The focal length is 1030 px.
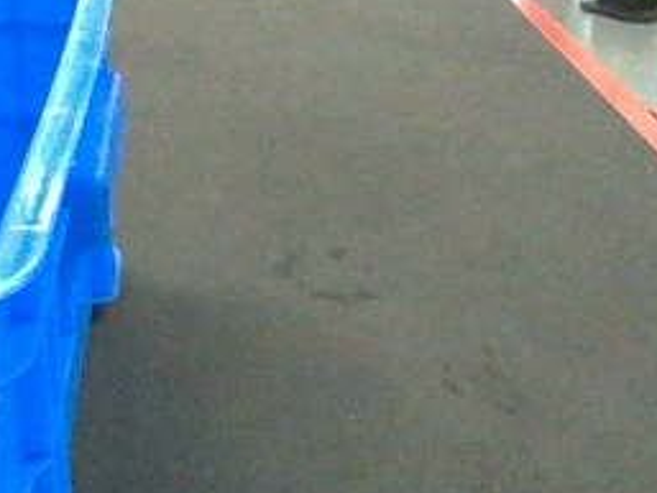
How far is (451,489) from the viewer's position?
441 millimetres

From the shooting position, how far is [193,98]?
34.10 inches

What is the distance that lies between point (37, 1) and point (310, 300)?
21.4 cm

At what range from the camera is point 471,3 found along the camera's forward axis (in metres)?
1.170

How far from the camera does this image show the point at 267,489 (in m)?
0.429

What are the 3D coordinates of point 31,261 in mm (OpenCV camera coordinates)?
(-73, 4, 248)

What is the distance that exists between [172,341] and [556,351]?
0.648 ft

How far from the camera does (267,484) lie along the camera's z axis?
43.0 cm

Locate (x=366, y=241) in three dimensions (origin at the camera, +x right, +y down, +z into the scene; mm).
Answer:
(22, -2, 650)

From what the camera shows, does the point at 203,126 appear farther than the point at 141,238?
Yes

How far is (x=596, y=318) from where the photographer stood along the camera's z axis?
58.6 cm

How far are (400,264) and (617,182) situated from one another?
225mm

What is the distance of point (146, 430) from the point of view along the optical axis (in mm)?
455

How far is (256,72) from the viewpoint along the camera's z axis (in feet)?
3.071

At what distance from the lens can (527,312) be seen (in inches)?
22.95

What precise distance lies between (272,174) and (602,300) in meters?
0.248

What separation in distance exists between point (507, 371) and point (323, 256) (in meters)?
0.146

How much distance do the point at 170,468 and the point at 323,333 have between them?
5.38 inches

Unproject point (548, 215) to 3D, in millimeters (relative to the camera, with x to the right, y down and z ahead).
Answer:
(143, -19, 709)
